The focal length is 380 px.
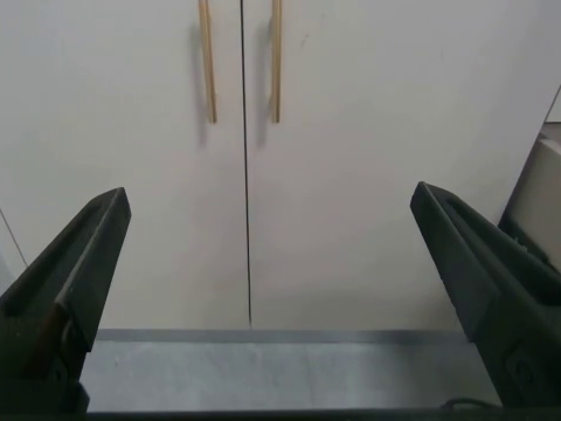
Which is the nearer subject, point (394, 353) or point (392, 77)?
point (392, 77)

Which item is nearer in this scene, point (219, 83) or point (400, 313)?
point (219, 83)

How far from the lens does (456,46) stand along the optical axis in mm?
489

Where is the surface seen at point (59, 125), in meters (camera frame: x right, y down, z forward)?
(-0.318, -0.122, 0.513)

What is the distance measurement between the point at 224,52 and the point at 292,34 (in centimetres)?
8.6

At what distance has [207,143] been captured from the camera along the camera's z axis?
21.44 inches

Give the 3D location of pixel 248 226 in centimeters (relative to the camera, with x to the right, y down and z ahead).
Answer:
(-5.5, 2.7, 64.1)

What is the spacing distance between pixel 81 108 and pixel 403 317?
711 mm

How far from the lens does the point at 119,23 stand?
44.3 cm

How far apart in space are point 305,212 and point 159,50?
1.067ft

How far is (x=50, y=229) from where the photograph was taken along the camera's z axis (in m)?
0.618

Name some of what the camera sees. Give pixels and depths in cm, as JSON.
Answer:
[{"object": "cabinet doors", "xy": [362, 176], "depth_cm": 59.3}]

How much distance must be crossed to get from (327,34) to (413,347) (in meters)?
0.748

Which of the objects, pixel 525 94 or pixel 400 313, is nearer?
pixel 525 94

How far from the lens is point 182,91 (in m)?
0.499

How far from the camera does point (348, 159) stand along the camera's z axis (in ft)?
1.888

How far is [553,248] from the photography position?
0.571 metres

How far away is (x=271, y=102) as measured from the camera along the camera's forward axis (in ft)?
1.645
